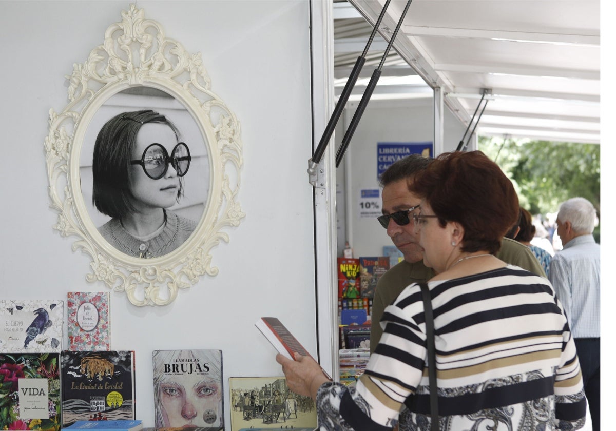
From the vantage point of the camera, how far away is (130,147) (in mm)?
2514

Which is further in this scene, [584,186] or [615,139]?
[584,186]

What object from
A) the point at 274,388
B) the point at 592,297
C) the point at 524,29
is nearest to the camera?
the point at 274,388

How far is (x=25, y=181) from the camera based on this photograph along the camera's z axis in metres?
2.61

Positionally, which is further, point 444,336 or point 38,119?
point 38,119

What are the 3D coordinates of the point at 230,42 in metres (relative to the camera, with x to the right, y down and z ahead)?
(-0.30, -0.67, 2.47)

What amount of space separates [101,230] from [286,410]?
101cm

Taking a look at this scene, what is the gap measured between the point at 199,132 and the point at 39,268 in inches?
33.9

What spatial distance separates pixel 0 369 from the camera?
8.48 feet

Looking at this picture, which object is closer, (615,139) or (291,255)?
(615,139)

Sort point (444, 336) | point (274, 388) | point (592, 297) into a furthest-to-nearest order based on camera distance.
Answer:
1. point (592, 297)
2. point (274, 388)
3. point (444, 336)

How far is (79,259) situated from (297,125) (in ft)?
3.37

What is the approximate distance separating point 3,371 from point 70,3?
1510 millimetres

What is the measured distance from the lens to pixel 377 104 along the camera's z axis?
7.86 m

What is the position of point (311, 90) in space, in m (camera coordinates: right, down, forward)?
(0.01, -0.47, 2.39)

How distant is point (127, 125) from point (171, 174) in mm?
266

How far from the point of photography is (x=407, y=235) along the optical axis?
2.40m

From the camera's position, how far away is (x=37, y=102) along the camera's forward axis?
8.56ft

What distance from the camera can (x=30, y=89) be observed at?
2.62 m

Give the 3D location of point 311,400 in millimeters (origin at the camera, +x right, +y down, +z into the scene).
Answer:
(12, 689, 2387)

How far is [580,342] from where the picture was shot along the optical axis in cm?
452

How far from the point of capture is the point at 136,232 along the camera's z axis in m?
2.51

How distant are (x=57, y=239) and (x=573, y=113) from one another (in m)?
6.07
